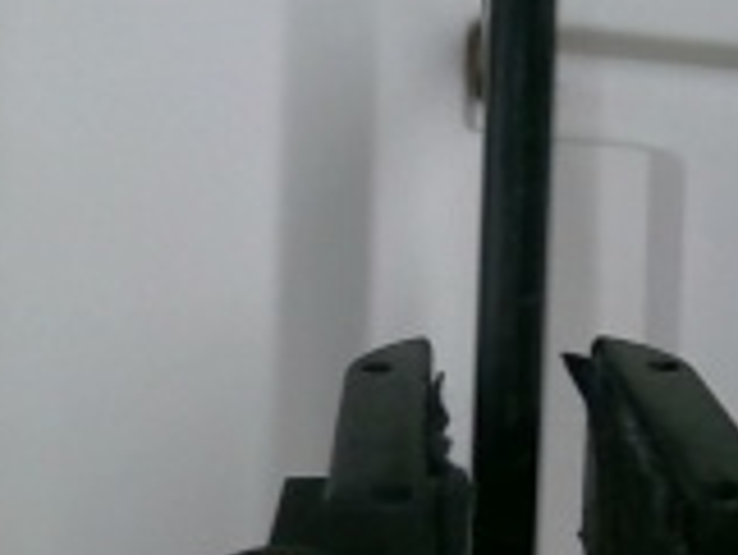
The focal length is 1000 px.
(1) Tell me the distance from the viewpoint to the spot at (x=34, y=34). Use inches.
Solution: 5.6
(2) Let me know the depth of the spot at (x=648, y=227). Use inches.
Solution: 6.0
(3) So how far away from us is the spot at (x=511, y=502) in this picture (inches)?
Solution: 3.6
